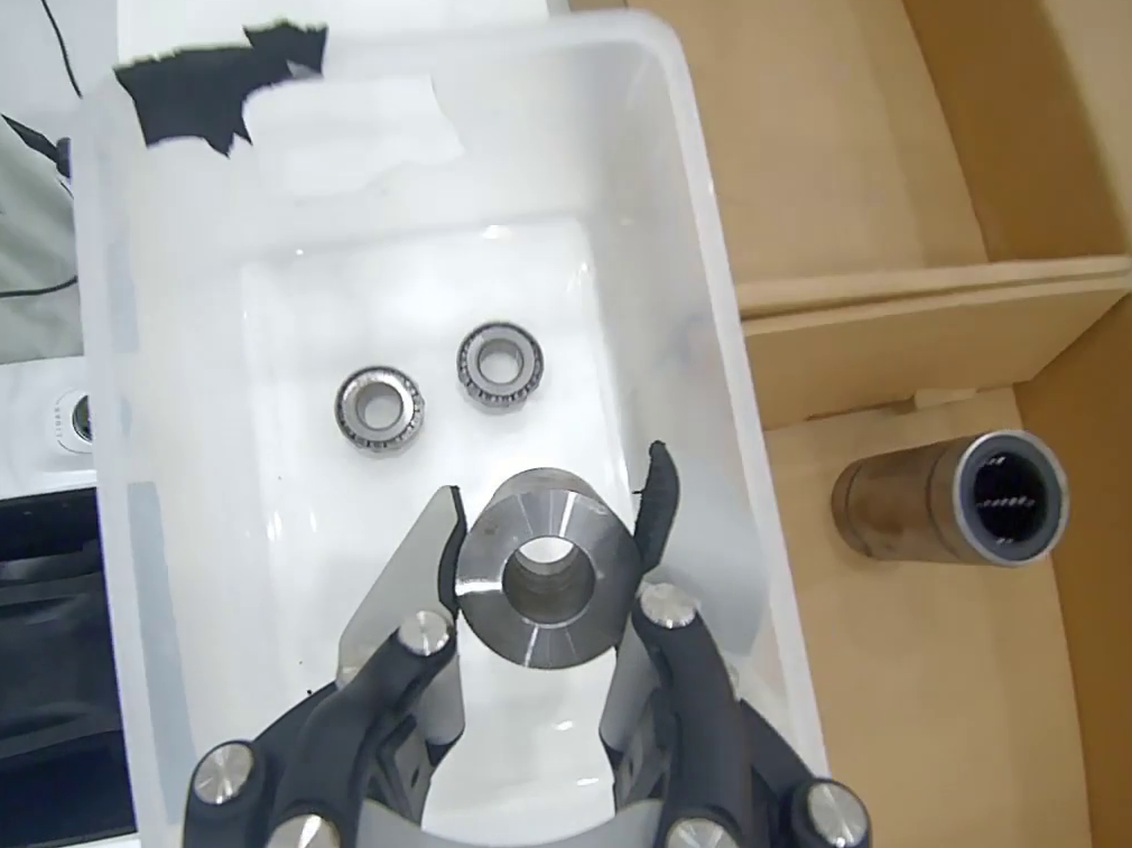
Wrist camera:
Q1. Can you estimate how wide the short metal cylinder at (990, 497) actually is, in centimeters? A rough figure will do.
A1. 5 cm

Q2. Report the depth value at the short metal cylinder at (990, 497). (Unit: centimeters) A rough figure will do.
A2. 20 cm

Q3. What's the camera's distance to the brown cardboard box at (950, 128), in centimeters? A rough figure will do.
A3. 27 cm

